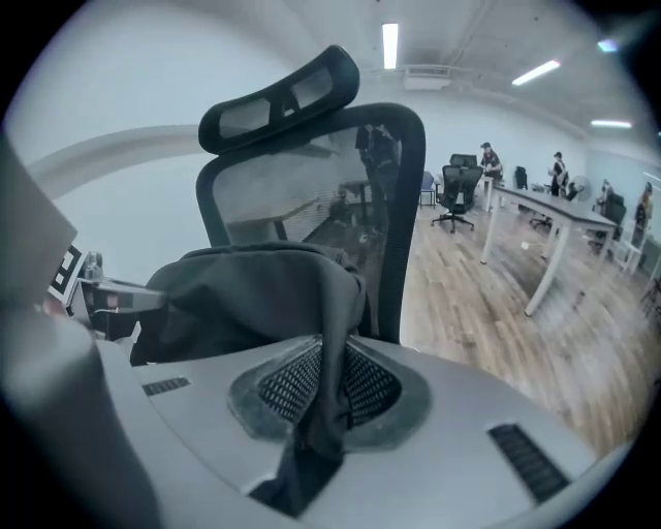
Prompt: What's the z-distance of the point at (409, 235) from the camera? I need it in cm.
Response: 24 centimetres

Prompt: What's the z-distance of the point at (459, 163) from the camera? I need it in cm.
Response: 128 centimetres

Prompt: What's the z-distance of the point at (246, 206) from the camera? I need it in cm.
Response: 34 centimetres

Prompt: What's the z-distance of the point at (338, 160) from the camera? I need it in cm.
Response: 26 centimetres

Prompt: What's the z-distance of the point at (344, 137) from the camera? I need it in cm.
Response: 23 centimetres

Prompt: What's the z-distance of the point at (407, 137) from the camera? I need it in cm.
Response: 20 centimetres

Prompt: I'd like the distance from the camera to the point at (429, 322). I need it in cm.
Response: 86 centimetres

Prompt: What is the Euclidean distance between the point at (429, 322) and the point at (246, 206)? I need it in cm.
Response: 111 centimetres

